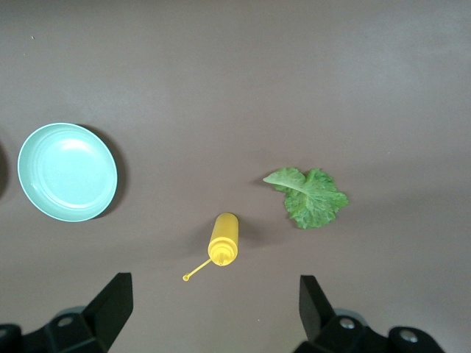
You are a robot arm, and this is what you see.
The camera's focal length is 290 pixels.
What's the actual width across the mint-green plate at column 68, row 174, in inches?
About 7.8 in.
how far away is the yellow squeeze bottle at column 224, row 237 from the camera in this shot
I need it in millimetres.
I'd estimate 455 mm.
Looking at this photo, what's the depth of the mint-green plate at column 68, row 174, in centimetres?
Approximately 57.5 cm.
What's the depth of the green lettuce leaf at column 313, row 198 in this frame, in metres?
The green lettuce leaf at column 313, row 198 sits about 0.555 m away.
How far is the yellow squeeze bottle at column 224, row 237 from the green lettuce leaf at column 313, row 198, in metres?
Somewhere around 0.202 m.
